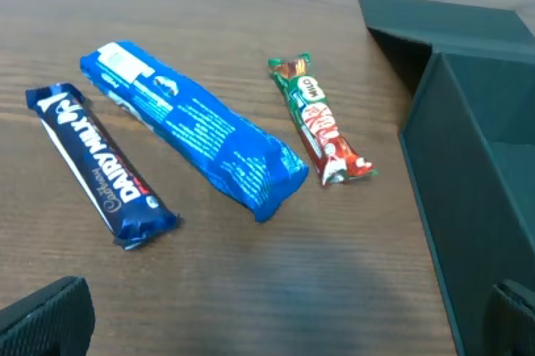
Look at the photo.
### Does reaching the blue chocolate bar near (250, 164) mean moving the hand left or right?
Left

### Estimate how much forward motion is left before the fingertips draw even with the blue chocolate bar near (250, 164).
155 millimetres

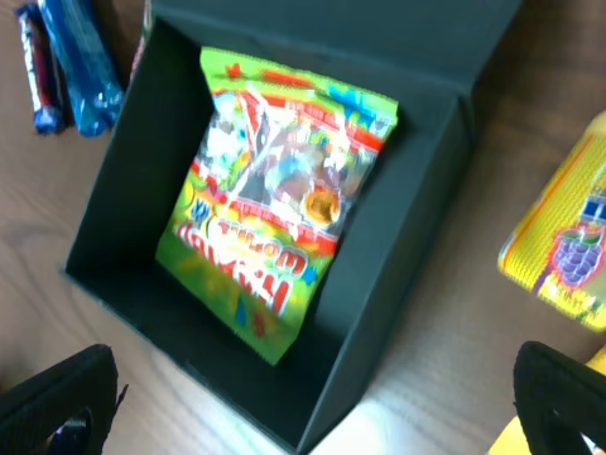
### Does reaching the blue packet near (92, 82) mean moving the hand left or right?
Left

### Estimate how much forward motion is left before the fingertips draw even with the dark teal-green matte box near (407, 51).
129 millimetres

